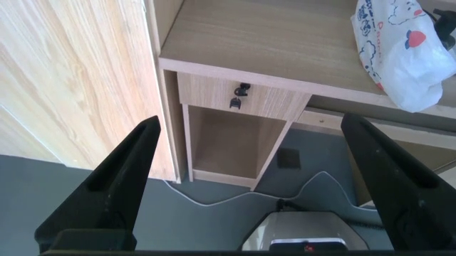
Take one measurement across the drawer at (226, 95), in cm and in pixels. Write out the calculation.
Physical span ~ 28.5 cm
Edges: (179, 88), (303, 107)
Span in the image = sqrt((303 - 179)**2 + (107 - 88)**2) = 125 px
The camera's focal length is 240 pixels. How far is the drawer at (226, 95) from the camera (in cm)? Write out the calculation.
Distance from the camera = focal length * physical span / span in the image = 240 * 28.5 / 125 = 54.7 cm
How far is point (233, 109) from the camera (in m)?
0.563
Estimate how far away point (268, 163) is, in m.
0.803
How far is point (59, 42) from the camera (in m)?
0.448
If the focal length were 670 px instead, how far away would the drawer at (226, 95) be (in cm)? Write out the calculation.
Distance from the camera = focal length * physical span / span in the image = 670 * 28.5 / 125 = 152.8 cm
